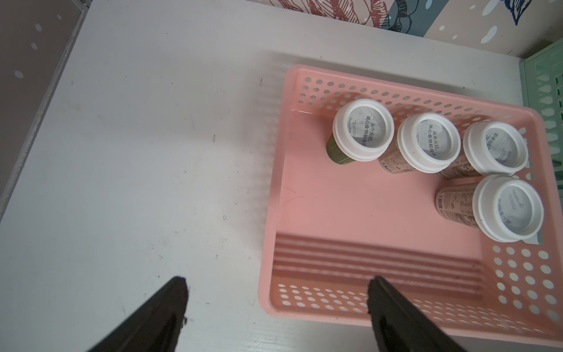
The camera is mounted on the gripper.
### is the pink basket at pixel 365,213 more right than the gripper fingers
yes

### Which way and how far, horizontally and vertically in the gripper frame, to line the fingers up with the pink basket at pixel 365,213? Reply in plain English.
The in-plane displacement from the gripper axis to the pink basket at pixel 365,213 amounts to 12.9 centimetres to the right and 9.5 centimetres down.

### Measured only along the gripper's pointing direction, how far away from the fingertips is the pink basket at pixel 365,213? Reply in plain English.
The axial distance from the jaws to the pink basket at pixel 365,213 is 17.2 centimetres.

